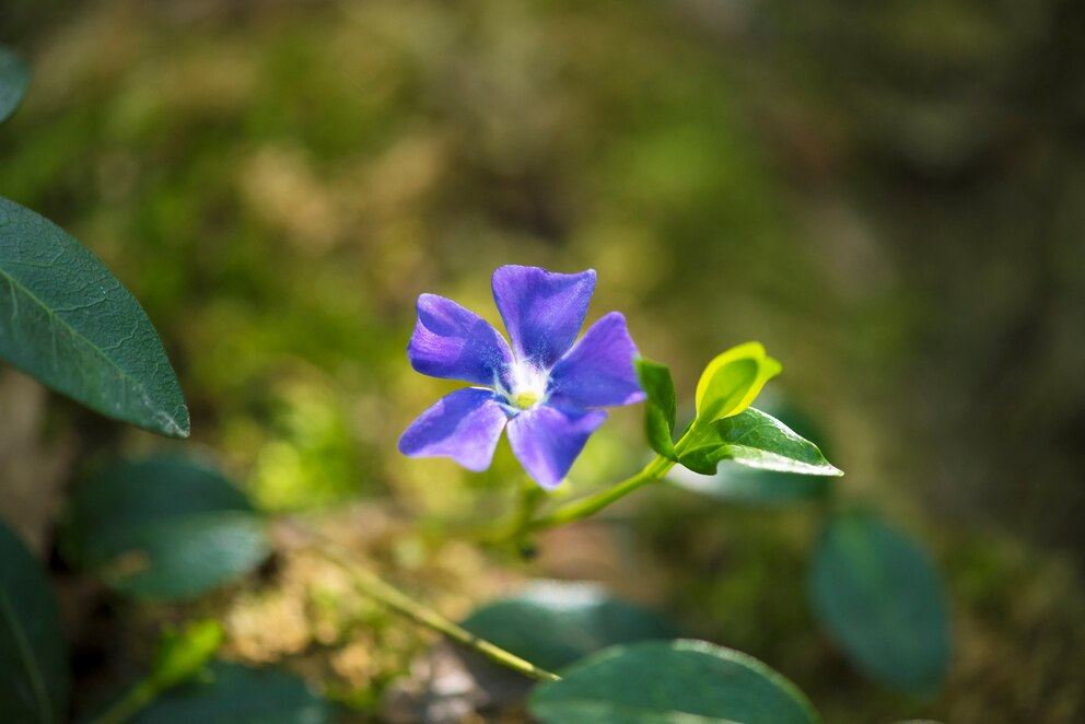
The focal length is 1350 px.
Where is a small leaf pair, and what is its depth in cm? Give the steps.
Pixel: (726, 419)
Endpoints: (641, 384), (842, 474)
Size in the image = sqrt((842 - 641)^2 + (474 - 384)^2) = 220 px
True size: about 2.4 cm
Depth = focal length * true size / size in the image = 1350 * 2.4 / 220 = 14.7 cm
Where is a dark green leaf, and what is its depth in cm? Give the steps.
Pixel: (563, 622)
Endpoints: (463, 622), (666, 622)
Size in the image = 666 - 463 = 203 px
True size: about 2.7 cm
Depth = focal length * true size / size in the image = 1350 * 2.7 / 203 = 18.0 cm
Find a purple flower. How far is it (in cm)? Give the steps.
Pixel: (522, 373)
Endpoints: (399, 439), (627, 329)
Size in the image = sqrt((627 - 399)^2 + (439 - 329)^2) = 253 px
True size: about 2.8 cm
Depth = focal length * true size / size in the image = 1350 * 2.8 / 253 = 14.9 cm
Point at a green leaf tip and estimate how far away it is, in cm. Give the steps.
Pixel: (758, 446)
Endpoints: (684, 453), (841, 470)
Size in the image = sqrt((841 - 684)^2 + (470 - 453)^2) = 158 px
True size: about 1.7 cm
Depth = focal length * true size / size in the image = 1350 * 1.7 / 158 = 14.5 cm
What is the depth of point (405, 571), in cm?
19.8
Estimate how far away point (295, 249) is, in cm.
23.7
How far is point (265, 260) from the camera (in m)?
0.233
